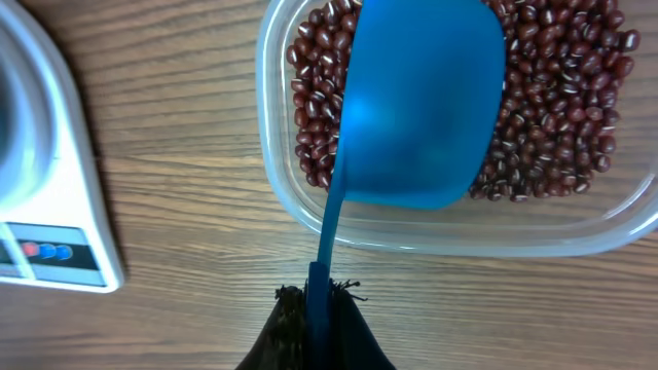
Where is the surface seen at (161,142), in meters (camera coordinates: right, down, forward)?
(-0.111, -0.028, 0.224)

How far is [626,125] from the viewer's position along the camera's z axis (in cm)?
17.8

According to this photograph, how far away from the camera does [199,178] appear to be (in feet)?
0.75

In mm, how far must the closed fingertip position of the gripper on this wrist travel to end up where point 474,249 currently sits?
77

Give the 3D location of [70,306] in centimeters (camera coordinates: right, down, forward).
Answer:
(-22.4, 10.8, 28.9)

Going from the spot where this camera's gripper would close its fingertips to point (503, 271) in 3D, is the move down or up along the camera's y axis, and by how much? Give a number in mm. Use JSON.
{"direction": "down", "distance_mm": 23}

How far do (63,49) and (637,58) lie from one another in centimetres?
33.1

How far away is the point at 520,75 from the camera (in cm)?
15.4

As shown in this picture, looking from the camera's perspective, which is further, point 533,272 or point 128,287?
point 128,287

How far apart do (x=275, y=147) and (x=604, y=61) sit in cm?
14.0

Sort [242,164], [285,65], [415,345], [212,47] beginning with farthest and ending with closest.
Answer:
[415,345] → [242,164] → [212,47] → [285,65]

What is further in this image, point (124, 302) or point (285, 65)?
point (124, 302)

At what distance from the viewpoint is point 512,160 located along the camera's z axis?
0.16 meters

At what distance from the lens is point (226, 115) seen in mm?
211

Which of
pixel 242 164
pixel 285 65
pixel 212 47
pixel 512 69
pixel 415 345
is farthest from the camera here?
pixel 415 345

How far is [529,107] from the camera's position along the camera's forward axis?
0.15 m

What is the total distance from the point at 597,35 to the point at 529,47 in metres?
0.02

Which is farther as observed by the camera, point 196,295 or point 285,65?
point 196,295

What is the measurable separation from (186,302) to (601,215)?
29.4 cm

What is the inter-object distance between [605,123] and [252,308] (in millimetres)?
245

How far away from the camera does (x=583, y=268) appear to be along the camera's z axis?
0.680 ft

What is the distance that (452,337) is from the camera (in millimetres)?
238

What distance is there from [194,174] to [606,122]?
228mm

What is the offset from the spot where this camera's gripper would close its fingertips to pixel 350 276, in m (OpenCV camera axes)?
(0.017, 0.031, 0.140)

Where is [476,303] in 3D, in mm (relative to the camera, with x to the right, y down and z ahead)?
(103, 82, 227)

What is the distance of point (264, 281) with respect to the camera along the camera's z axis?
0.25m

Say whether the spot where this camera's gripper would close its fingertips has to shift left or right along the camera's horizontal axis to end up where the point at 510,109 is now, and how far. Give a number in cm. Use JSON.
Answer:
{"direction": "right", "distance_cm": 8.8}
